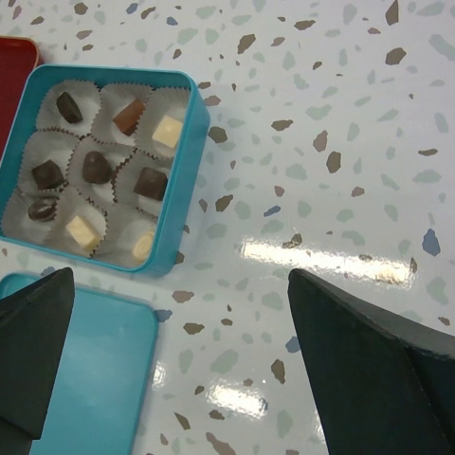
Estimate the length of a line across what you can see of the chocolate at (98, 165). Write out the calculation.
Real size ≈ 3.1 cm
Edge pixels: (94, 183), (101, 154)
Apparent size = √((101 − 94)² + (183 − 154)²) = 30 px
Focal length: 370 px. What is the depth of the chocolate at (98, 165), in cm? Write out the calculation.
Distance = focal length × real size / apparent size = 370 × 3.1 / 30 = 38.2 cm
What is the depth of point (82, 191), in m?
0.369
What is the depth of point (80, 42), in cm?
44.2
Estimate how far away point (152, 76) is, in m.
0.353
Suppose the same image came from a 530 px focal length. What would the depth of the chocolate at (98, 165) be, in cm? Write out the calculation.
Distance = focal length × real size / apparent size = 530 × 3.1 / 30 = 54.8 cm
